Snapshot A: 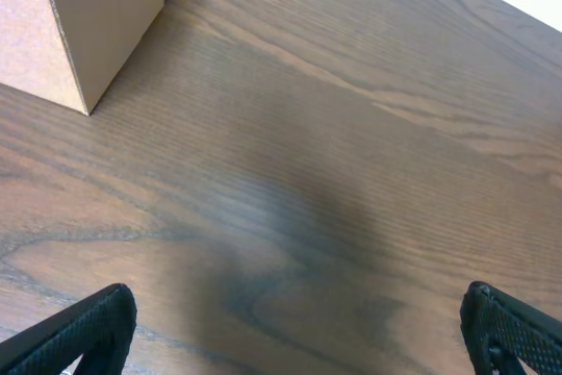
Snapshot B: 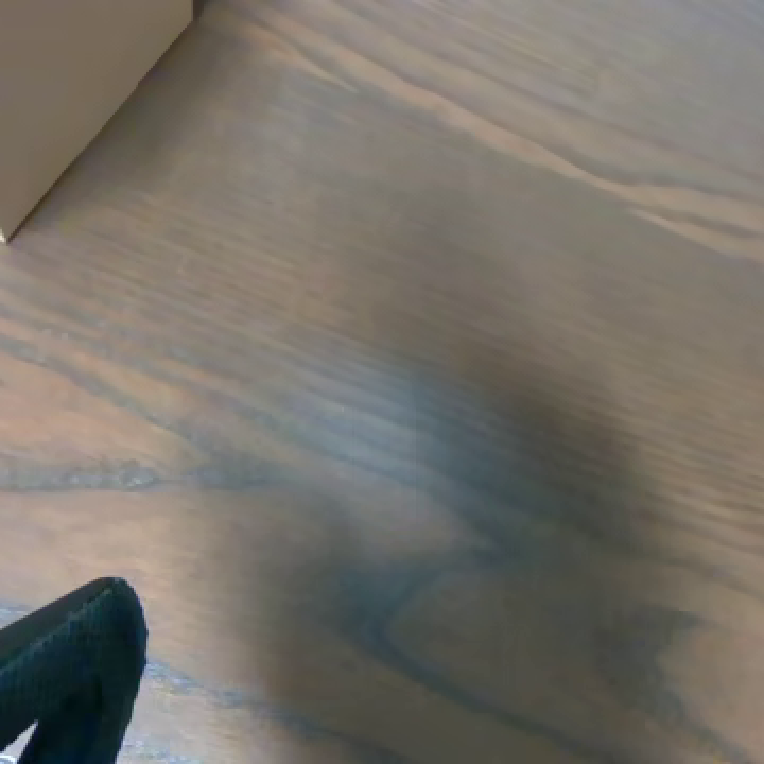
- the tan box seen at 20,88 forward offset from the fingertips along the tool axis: 145 mm
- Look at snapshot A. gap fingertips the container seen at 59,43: 190 mm
